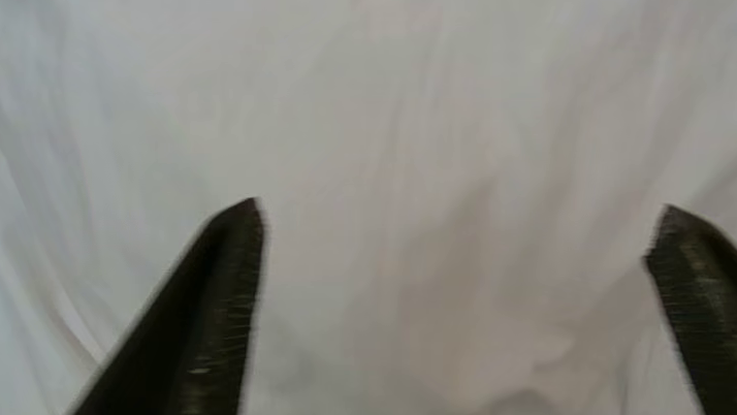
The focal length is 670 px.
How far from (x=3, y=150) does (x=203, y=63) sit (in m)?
0.086

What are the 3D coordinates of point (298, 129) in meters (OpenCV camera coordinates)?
(-0.027, -0.030, 0.270)

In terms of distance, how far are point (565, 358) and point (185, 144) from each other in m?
0.190

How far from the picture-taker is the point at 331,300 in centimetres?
28.3

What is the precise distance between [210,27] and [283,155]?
56 millimetres

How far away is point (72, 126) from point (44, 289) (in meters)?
0.067

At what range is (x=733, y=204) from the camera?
12.36 inches

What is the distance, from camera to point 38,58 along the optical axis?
271mm

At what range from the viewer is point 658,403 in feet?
0.949

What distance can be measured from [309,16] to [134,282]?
0.419 ft

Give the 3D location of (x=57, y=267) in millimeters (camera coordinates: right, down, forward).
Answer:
(-125, 25, 277)

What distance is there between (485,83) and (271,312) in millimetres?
132

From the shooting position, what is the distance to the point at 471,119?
27.7 centimetres

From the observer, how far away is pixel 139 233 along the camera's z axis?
0.274m

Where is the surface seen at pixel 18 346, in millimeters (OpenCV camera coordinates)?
(-146, 58, 284)

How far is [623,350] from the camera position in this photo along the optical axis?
0.972 ft

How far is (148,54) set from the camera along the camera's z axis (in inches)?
10.57

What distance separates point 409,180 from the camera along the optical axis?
278 millimetres
